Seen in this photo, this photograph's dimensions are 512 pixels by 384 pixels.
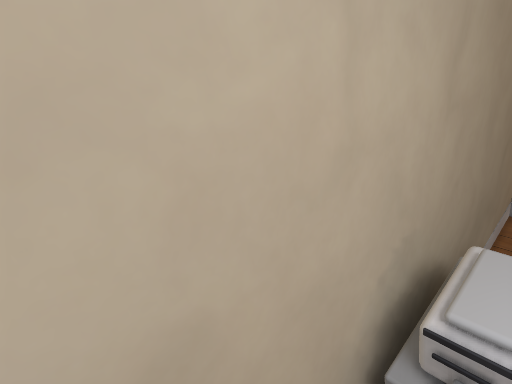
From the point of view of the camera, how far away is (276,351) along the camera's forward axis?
0.788 metres

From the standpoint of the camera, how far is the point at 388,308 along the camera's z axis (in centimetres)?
123.4

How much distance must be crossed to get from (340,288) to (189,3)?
78.1cm

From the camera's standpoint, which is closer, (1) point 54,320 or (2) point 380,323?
(1) point 54,320

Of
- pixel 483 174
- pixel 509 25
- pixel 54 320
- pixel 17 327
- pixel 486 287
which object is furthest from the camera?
pixel 483 174

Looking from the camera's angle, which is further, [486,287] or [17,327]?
[486,287]

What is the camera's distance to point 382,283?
1.138 m

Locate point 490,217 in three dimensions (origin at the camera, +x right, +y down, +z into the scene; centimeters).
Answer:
(146.2, 15.9, 210.7)

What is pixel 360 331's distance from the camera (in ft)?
3.622

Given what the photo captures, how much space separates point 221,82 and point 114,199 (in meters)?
0.231

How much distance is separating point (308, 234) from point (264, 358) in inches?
11.64

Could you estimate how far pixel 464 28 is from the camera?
111.5 cm

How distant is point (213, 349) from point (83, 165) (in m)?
0.422

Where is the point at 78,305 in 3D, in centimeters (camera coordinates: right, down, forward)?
(-23.1, 14.8, 44.0)

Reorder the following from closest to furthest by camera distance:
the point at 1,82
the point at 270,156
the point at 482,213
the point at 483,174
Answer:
the point at 1,82 < the point at 270,156 < the point at 483,174 < the point at 482,213

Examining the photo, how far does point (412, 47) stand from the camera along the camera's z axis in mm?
900

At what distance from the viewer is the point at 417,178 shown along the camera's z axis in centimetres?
113.6

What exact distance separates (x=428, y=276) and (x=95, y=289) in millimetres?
1441

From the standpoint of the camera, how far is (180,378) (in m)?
0.596

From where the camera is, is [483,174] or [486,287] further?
[483,174]

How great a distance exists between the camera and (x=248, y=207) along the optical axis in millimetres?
614

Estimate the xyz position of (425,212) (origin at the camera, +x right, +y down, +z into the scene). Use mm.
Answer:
(636, 77, 1268)

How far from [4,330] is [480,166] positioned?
1.906m
